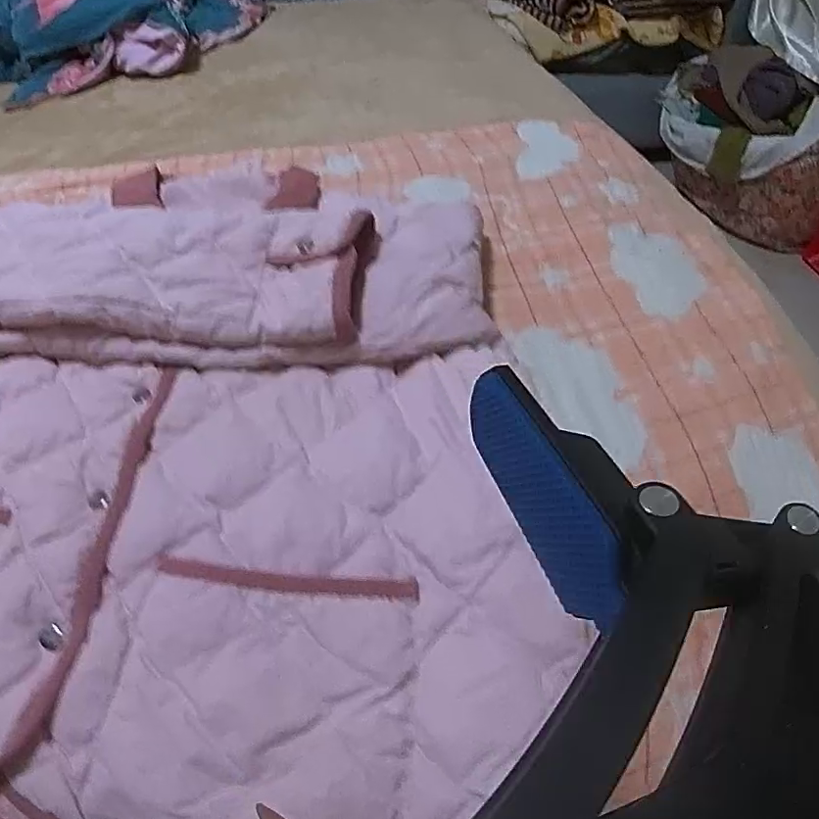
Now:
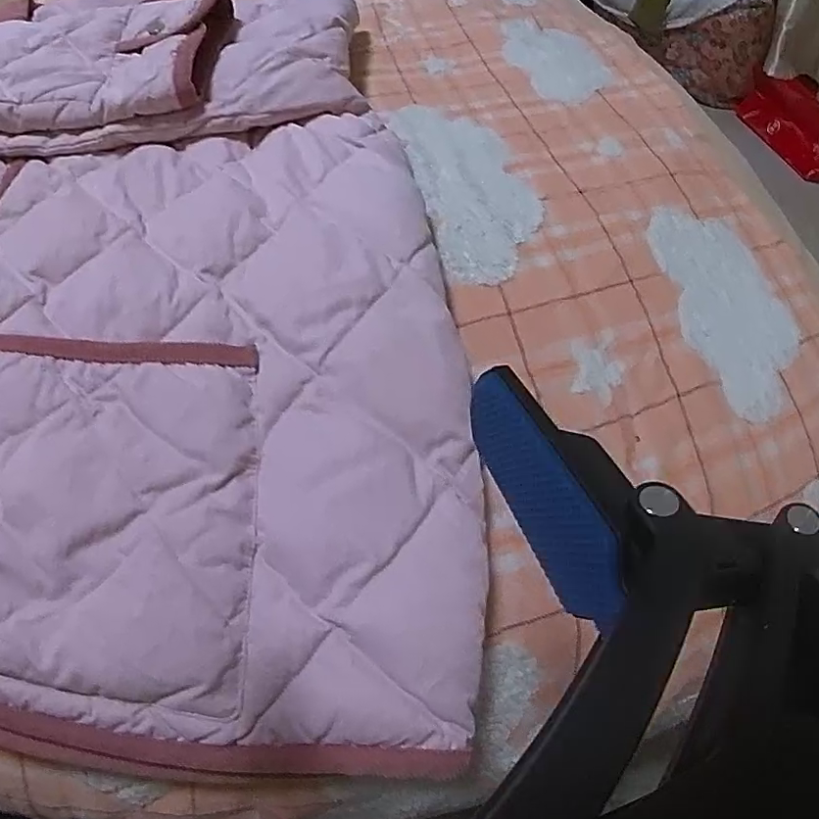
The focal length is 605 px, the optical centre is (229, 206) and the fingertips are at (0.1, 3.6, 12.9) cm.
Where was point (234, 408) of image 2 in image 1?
[401, 634]
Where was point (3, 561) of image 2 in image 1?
[199, 757]
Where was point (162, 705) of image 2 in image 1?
out of view
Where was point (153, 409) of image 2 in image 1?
[331, 635]
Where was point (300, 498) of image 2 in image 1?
[452, 703]
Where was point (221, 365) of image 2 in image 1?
[389, 598]
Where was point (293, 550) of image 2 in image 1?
[445, 743]
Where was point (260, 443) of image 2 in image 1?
[419, 660]
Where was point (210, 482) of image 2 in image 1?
[380, 693]
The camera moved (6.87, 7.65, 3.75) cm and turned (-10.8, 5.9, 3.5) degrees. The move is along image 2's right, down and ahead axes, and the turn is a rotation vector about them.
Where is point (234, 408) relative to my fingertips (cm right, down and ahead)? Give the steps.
Match in image 1: (401, 634)
Lens distortion: too large to triangulate
Depth ≈ 24.4 cm
Right of the camera ≈ 0.2 cm
Down from the camera ≈ 8.5 cm
From the fingertips = (right, down, depth) - fingertips = (0.2, 8.5, 24.4) - (0.1, 3.6, 12.9) = (0.1, 4.9, 11.5) cm
Between the fingers? no
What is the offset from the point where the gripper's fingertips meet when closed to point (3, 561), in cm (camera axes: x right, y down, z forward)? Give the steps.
Match in image 1: (199, 757)
Lens distortion: too large to triangulate
Depth ≈ 19.8 cm
Right of the camera ≈ -9.0 cm
Down from the camera ≈ 14.2 cm
From the fingertips = (right, down, depth) - fingertips = (-9.0, 14.2, 19.8) - (0.1, 3.6, 12.9) = (-9.1, 10.6, 6.9) cm
Between the fingers? no
